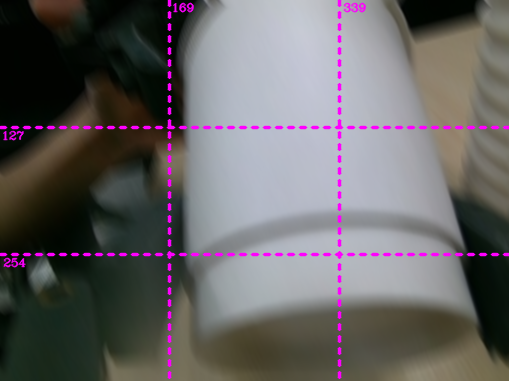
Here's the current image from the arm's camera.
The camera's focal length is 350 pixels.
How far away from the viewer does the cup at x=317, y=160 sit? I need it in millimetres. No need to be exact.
63 mm
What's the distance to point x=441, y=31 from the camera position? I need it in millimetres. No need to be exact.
480 mm
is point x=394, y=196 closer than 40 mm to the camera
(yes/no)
No
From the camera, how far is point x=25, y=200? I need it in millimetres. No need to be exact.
264 mm
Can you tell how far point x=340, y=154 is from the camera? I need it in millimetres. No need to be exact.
63 mm
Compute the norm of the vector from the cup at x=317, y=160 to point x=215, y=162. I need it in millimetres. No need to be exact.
21 mm
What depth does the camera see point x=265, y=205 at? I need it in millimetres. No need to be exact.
61 mm
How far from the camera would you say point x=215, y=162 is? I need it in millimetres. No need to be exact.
72 mm
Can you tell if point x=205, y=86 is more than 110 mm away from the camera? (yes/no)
No
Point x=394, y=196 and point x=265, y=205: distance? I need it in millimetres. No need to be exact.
23 mm
